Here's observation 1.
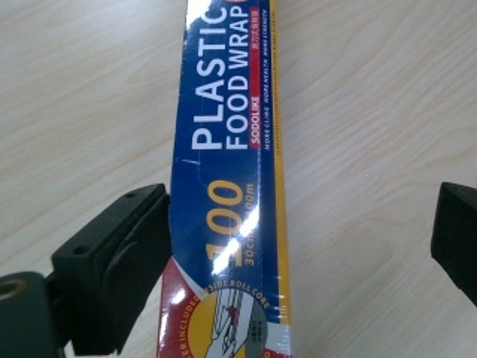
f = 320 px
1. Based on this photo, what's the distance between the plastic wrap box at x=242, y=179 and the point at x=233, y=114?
roughly 3.3 cm
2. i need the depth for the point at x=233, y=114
roughly 15.4 cm
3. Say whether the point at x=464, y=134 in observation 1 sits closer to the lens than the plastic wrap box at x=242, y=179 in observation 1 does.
no
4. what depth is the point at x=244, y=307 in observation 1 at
roughly 12.6 cm
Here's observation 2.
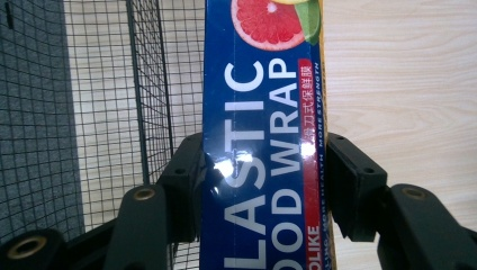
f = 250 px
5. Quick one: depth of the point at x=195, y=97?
roughly 33.2 cm
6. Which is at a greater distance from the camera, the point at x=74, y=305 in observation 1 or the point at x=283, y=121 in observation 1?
the point at x=283, y=121 in observation 1
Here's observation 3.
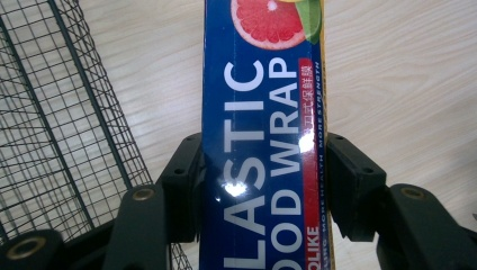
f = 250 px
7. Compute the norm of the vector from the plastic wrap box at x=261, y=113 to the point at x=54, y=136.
roughly 25.6 cm
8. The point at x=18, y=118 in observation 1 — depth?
roughly 20.6 cm
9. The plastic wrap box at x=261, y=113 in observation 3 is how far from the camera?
roughly 8.9 cm
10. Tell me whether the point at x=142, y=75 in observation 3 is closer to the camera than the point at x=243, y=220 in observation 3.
no
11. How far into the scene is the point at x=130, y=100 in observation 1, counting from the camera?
roughly 21.4 cm
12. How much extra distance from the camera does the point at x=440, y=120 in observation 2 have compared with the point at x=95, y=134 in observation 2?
roughly 6.0 cm
